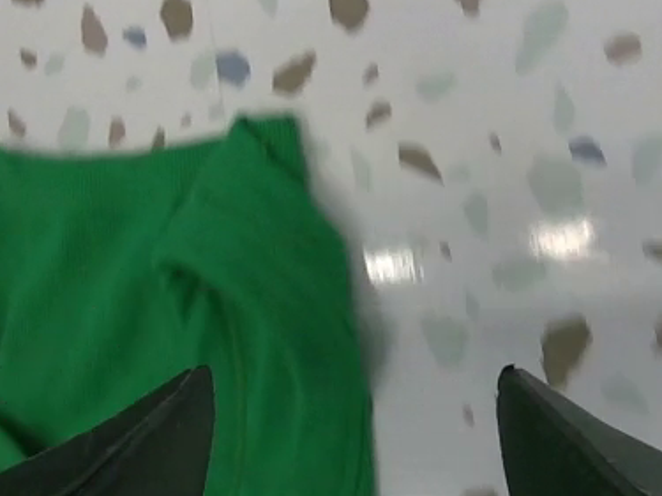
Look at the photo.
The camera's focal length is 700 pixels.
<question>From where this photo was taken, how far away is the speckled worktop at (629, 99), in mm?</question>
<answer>211</answer>
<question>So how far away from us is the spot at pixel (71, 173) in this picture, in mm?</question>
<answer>295</answer>
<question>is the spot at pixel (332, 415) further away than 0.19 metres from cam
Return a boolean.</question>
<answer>true</answer>
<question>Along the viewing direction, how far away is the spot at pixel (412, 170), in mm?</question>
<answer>239</answer>
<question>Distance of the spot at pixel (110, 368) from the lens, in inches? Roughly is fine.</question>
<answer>11</answer>
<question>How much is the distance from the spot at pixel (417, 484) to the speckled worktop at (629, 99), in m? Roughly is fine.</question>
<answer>0.14</answer>
